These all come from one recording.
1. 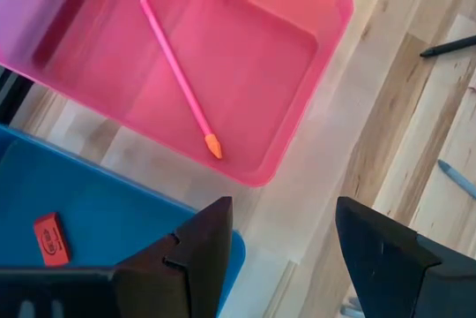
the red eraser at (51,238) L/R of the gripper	left
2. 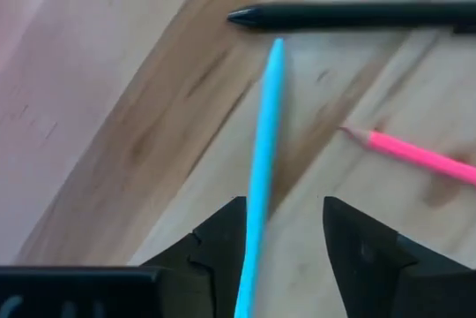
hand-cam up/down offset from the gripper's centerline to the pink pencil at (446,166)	0.5cm up
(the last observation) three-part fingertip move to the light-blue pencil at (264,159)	1.0cm left, 1.1cm up, 2.8cm forward
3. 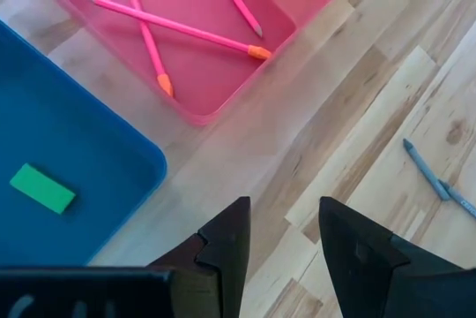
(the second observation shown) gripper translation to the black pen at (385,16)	4.4cm right, 7.3cm up, 4.3cm forward
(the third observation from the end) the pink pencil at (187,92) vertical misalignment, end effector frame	2.3cm up
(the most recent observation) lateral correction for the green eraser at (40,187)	left
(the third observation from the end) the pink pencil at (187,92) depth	28.8cm
